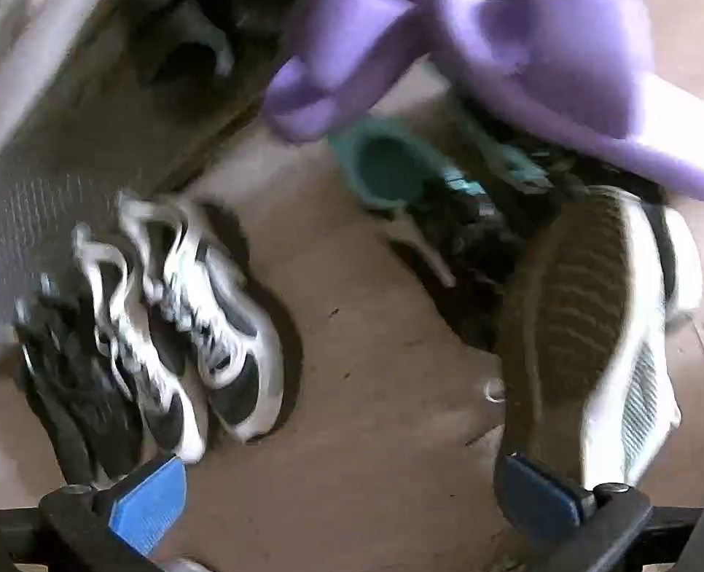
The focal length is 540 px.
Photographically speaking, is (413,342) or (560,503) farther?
(413,342)

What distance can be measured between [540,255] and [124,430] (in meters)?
0.473

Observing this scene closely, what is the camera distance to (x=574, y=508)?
0.084 meters

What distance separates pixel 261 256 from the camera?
1.727 ft

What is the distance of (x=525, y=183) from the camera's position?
1.135ft

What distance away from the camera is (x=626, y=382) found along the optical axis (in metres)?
0.267

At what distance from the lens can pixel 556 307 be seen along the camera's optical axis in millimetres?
302

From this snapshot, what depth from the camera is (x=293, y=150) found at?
515mm

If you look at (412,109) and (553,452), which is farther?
(412,109)

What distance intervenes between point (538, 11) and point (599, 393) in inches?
8.81

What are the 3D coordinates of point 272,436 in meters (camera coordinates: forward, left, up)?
(0.508, 0.077, -0.146)

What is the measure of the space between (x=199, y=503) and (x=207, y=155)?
14.70 inches

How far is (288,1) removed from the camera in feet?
1.421

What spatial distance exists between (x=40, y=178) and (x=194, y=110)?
0.983 ft

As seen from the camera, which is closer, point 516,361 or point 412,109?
point 516,361

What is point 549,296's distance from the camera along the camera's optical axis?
1.005 ft

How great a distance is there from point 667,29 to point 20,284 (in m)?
0.818

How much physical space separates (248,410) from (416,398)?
147 mm

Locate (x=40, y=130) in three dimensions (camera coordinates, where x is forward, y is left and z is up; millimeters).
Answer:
(660, 444, 232)

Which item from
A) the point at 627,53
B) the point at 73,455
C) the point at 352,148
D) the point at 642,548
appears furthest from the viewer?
the point at 73,455

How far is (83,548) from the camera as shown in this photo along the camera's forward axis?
2.52 inches

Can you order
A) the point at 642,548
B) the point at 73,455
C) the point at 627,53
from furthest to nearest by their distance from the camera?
the point at 73,455 → the point at 627,53 → the point at 642,548

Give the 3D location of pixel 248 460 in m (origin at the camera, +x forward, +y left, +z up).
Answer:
(0.518, 0.104, -0.176)
